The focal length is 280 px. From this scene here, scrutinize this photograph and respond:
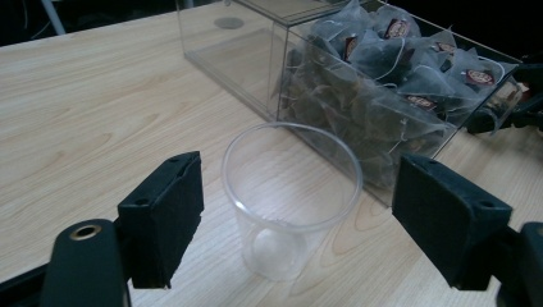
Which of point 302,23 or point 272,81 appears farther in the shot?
point 272,81

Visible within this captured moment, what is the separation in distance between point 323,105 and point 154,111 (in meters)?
0.181

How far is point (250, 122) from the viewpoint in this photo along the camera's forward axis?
303 millimetres

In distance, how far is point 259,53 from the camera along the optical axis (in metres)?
0.259

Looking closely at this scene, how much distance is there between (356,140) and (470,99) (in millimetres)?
83

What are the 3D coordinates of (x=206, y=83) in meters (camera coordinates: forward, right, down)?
(0.343, -0.080, -0.087)

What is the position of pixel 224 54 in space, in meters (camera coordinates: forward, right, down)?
(0.304, -0.051, -0.109)

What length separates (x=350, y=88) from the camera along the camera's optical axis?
0.213 meters

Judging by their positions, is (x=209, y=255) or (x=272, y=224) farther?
(x=209, y=255)

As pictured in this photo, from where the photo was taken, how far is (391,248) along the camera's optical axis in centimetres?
21.6

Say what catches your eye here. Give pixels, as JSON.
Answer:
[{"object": "clear plastic cup", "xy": [291, 197]}]

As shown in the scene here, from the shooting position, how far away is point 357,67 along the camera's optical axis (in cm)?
21.4

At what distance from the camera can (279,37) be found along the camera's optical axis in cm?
23.0

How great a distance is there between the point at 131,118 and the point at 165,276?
0.256 meters

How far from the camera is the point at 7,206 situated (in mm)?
211

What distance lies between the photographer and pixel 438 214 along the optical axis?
77mm

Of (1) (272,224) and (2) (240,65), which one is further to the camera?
(2) (240,65)

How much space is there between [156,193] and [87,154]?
228mm
